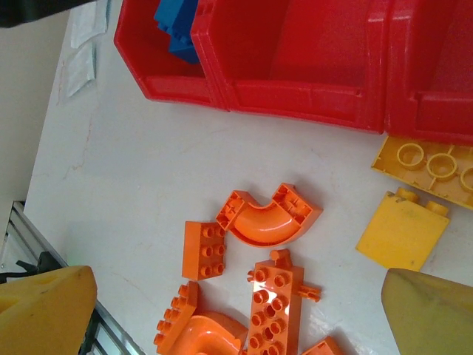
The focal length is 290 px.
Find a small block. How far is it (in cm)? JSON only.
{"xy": [205, 250], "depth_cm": 24.0}
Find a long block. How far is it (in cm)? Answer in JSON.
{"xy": [275, 310], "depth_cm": 20.1}
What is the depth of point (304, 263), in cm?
21.6
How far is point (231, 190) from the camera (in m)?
0.266
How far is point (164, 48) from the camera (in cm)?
30.3
